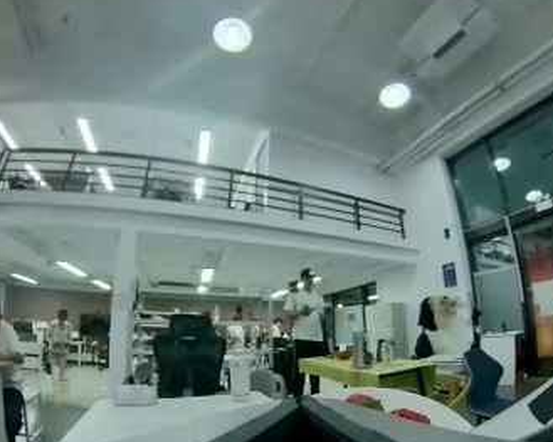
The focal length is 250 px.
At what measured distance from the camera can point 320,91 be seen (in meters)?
5.253

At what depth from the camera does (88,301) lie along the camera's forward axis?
613.4 cm

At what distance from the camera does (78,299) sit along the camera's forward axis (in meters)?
6.037

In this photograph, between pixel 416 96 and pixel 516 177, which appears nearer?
pixel 516 177

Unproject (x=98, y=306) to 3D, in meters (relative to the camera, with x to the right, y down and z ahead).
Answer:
(-5.151, 2.233, 6.203)

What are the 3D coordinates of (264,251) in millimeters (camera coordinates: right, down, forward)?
(-206, 522, 4407)

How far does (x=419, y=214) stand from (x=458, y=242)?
1253mm

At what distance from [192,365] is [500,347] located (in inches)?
172.12

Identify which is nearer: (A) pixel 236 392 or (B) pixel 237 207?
(A) pixel 236 392

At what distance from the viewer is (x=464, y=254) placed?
4267 mm

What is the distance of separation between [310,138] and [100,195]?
4.188 meters

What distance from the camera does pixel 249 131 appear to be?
6136 mm

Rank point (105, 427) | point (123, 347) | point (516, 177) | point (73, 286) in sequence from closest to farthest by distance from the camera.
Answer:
point (105, 427) < point (123, 347) < point (516, 177) < point (73, 286)

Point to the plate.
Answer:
(442,414)

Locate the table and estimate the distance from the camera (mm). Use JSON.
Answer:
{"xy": [150, 420], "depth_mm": 617}

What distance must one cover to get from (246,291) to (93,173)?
125.72 inches

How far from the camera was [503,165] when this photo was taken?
4.001 m

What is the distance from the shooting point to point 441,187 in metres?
4.976

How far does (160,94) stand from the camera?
4768mm
